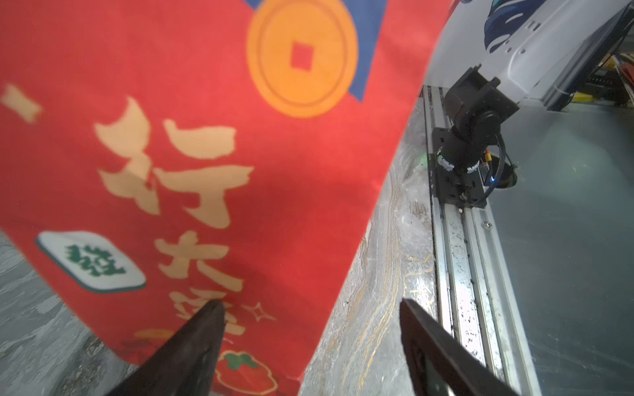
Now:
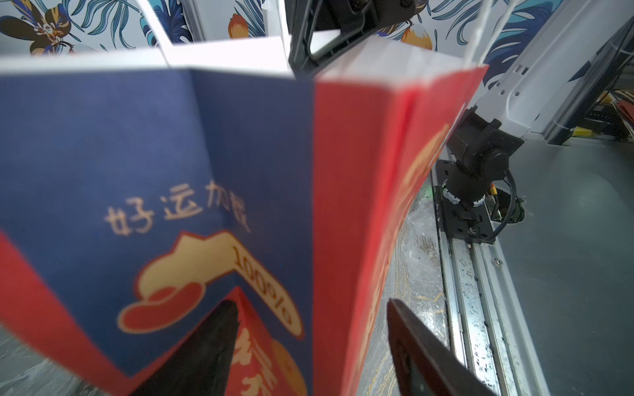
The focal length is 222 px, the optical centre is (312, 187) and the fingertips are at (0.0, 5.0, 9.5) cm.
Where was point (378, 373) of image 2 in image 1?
[368, 326]
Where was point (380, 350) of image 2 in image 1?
[370, 306]
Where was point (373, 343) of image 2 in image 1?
[364, 300]
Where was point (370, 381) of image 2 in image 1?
[361, 333]
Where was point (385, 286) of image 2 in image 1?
[377, 248]
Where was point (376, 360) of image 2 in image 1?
[366, 315]
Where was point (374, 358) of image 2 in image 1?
[365, 313]
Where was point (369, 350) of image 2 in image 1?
[359, 306]
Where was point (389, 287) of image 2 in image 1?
[381, 250]
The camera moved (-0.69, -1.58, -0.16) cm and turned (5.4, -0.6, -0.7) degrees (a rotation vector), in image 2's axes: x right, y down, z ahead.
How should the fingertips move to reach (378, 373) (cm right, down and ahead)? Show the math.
In image 1: (368, 326)
Lens distortion: small, but non-square pixels can throw off triangulation
Depth ≈ 24.9 cm
Right of the camera ≈ 7.4 cm
Down from the camera ≈ 19.6 cm
Offset = (right, down, depth) - fingertips = (7.4, 19.6, 24.9) - (0.0, 5.0, 9.5) = (7.4, 14.6, 15.4) cm
Would closing now pinch that exact spot? no
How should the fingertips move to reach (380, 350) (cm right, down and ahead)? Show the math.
In image 1: (370, 306)
Lens distortion: small, but non-square pixels can throw off triangulation
Depth ≈ 26.4 cm
Right of the camera ≈ 8.1 cm
Down from the camera ≈ 18.2 cm
Offset = (right, down, depth) - fingertips = (8.1, 18.2, 26.4) - (0.0, 5.0, 9.5) = (8.1, 13.2, 16.9) cm
Would closing now pinch that exact spot? no
